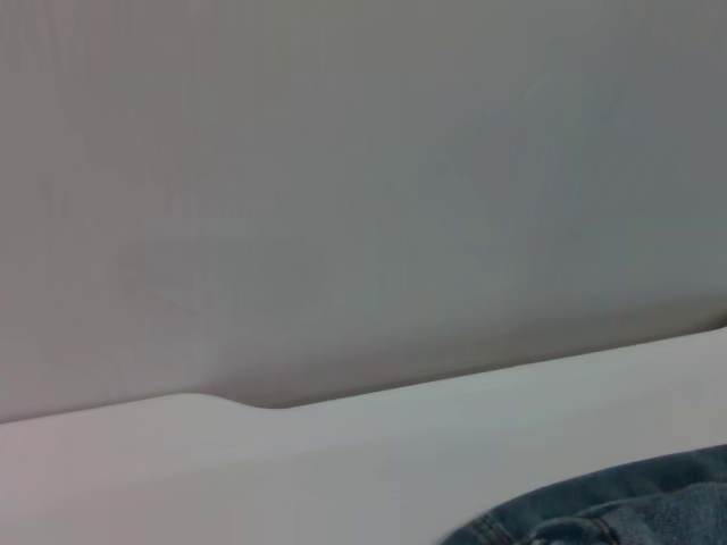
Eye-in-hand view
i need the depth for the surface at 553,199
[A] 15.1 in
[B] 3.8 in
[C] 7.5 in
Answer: A
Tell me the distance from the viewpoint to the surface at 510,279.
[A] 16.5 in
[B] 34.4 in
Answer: A
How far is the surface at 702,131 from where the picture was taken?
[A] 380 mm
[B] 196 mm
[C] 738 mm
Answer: A
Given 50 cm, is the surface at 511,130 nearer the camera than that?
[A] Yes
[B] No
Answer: A
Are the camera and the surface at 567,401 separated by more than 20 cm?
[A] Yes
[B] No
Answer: A
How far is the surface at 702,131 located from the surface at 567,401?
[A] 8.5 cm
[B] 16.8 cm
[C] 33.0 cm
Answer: B
